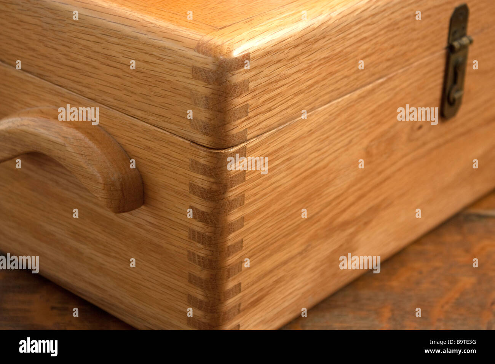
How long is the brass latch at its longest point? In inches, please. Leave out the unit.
3
